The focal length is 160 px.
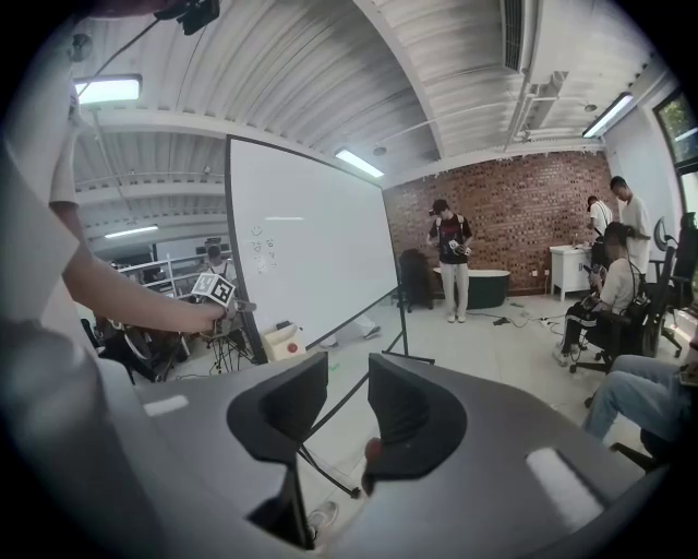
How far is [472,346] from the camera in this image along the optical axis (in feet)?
4.678

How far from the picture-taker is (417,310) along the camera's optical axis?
2682 mm

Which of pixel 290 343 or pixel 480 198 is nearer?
pixel 290 343

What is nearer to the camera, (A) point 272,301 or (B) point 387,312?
(A) point 272,301

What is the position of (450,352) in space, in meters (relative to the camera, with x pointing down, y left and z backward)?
(0.765, -1.019, -1.463)

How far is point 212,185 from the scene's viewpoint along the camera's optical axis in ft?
6.686

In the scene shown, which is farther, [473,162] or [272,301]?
[473,162]

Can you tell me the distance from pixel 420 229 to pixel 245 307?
312.5cm

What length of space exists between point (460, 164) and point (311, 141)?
7.987ft

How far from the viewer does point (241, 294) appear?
1.443ft

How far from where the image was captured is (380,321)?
8.437ft

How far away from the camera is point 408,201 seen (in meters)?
2.918

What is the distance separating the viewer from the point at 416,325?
2.177m

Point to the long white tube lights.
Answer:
[109, 88]

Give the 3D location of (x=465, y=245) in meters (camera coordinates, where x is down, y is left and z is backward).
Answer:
(-0.409, -1.467, -1.875)

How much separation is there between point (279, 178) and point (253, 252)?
29.0cm

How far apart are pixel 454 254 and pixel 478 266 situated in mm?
1084

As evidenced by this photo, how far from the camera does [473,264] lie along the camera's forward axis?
8.201 ft
